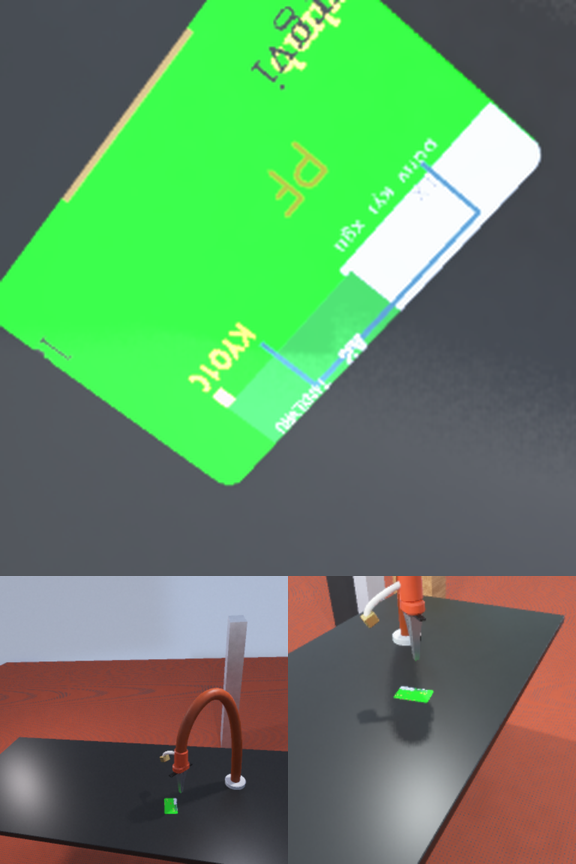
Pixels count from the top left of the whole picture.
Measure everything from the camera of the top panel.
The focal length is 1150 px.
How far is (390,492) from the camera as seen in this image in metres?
0.210

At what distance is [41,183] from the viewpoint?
19.9 centimetres

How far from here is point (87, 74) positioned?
19.0 centimetres

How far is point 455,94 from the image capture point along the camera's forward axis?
0.586ft

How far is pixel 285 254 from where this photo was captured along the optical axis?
7.66 inches

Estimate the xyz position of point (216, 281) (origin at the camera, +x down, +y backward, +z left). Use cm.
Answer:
(-0.1, -19.9, 1.2)

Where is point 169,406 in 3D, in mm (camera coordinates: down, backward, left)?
(21, -211, 21)

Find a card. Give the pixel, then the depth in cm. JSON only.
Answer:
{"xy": [261, 208], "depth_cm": 19.2}

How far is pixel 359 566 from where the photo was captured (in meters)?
0.218

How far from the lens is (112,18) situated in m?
0.186

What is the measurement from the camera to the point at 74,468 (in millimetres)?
221
